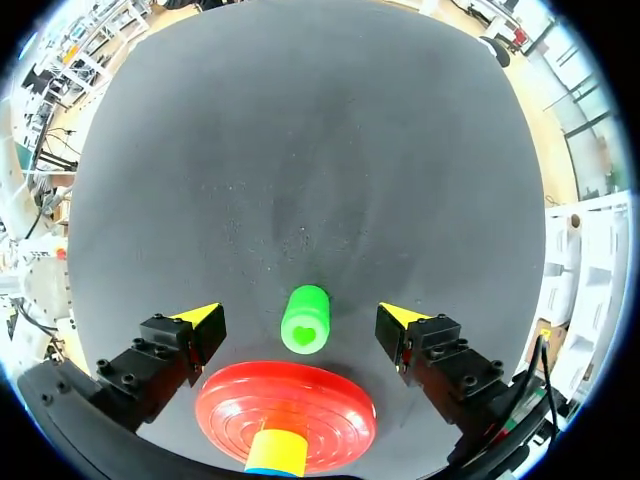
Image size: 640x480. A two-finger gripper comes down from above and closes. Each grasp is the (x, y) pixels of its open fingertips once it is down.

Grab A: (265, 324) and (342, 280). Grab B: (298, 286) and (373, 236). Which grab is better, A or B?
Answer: A

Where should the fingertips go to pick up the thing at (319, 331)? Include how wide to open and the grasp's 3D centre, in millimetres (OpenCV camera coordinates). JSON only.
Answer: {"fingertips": [[272, 308], [345, 314]], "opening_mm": 44, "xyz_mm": [1, 47, 120]}

